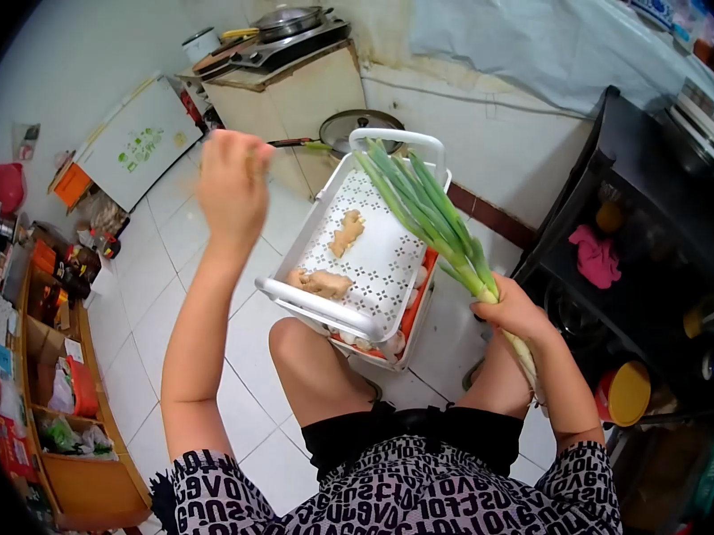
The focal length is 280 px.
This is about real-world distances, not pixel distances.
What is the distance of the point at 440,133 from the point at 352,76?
41.5 centimetres

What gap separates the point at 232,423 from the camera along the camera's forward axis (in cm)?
91.0

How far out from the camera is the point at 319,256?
49.6 centimetres

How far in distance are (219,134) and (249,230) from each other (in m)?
0.100

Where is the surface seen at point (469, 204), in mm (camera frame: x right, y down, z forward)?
(481, -268, 1087)

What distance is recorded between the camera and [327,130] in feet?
3.036

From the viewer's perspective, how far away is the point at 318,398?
0.491 m

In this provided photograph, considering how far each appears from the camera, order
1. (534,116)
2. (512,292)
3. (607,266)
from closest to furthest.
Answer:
(512,292)
(607,266)
(534,116)

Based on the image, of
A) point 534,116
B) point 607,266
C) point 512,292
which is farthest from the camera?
point 534,116

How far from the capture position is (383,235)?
48.8 centimetres

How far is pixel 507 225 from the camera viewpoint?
3.358 feet

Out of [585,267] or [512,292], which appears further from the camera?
[585,267]

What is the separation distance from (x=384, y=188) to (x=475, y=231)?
2.754ft

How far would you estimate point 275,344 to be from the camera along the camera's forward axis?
57.2 cm

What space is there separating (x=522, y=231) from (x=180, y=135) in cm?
233.7

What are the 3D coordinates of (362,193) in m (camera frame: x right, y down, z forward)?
(0.011, -0.151, 0.545)

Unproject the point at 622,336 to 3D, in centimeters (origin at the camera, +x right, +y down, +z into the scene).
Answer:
(60.2, 16.3, 39.0)

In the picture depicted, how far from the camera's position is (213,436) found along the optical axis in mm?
246

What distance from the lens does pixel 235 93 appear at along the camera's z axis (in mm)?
814

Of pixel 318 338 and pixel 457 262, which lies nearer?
pixel 457 262

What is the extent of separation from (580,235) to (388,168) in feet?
1.529

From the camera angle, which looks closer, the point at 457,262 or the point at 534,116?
the point at 457,262

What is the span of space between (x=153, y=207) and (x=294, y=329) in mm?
1887
